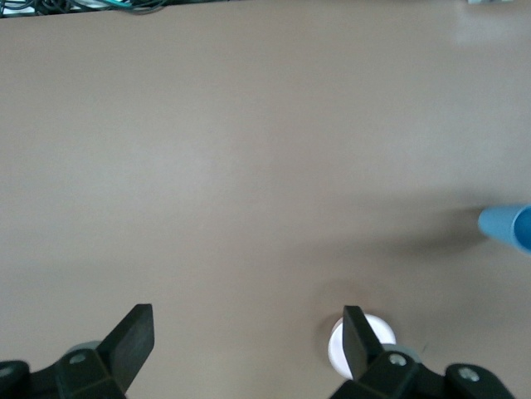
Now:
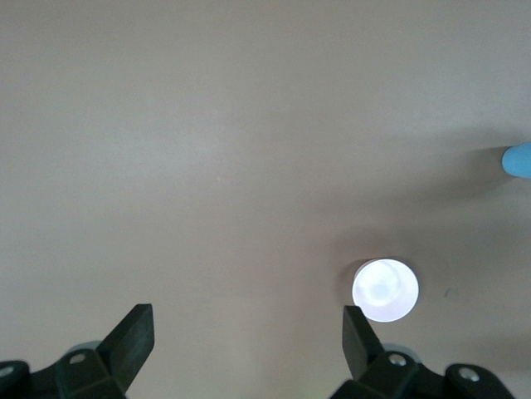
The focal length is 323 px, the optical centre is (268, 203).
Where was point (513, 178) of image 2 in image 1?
[487, 239]
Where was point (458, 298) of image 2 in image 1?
[435, 354]
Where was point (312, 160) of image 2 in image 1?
[293, 214]
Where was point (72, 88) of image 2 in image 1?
[57, 134]
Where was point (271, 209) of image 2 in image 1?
[252, 261]
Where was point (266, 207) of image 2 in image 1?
[247, 258]
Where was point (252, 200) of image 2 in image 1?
[233, 251]
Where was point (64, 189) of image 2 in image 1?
[44, 233]
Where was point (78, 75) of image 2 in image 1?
[64, 121]
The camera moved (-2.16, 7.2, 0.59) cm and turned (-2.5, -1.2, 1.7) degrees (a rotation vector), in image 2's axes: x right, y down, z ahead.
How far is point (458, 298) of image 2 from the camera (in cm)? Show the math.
Match in image 1: (435, 354)
Lens distortion: small
Corrected for the turn = (435, 354) rotated by (2.5, 1.2, -1.7) degrees = (445, 334)
Parallax in y = 334 - 298 = 36 px
Pixels from centre = 334 - 203 = 131 px
Depth = (focal length · move down - pixels from centre · move ahead) / parallax = (323 · 7.2 - 131 · 0.59) / 36 = (2325.6 - 77.29) / 36 = 2248.31 / 36 = 62.5 cm
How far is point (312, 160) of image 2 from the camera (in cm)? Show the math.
Match in image 1: (293, 214)
Lens distortion: small
Corrected for the turn = (293, 214) rotated by (2.5, 1.2, -1.7) degrees = (300, 199)
Parallax in y = 199 - 160 = 39 px
Pixels from centre = 199 - 203 = -4 px
Depth = (focal length · move down - pixels from centre · move ahead) / parallax = (323 · 7.2 - (-4) · 0.59) / 39 = (2325.6 - (-2.36)) / 39 = 2327.96 / 39 = 59.7 cm
